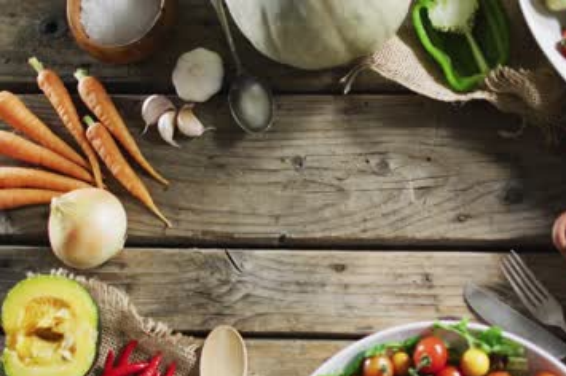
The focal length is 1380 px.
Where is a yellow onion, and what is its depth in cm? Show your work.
Pixel: (86, 227)
Edge pixels: (66, 263), (109, 193)
Span in pixels = √((109 − 66)² + (263 − 193)²) = 82 px
Physical span ≈ 7.7 cm
Distance from the camera = focal length × physical span / span in pixels = 1380 × 7.7 / 82 = 129.6 cm
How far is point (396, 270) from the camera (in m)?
1.30
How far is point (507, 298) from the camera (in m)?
1.28
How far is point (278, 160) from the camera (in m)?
1.33
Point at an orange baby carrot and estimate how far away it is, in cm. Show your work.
Pixel: (66, 112)
Edge pixels: (35, 58), (102, 187)
Span in pixels = √((102 − 35)² + (187 − 58)²) = 145 px
Physical span ≈ 14.1 cm
Distance from the camera = focal length × physical span / span in pixels = 1380 × 14.1 / 145 = 134.2 cm
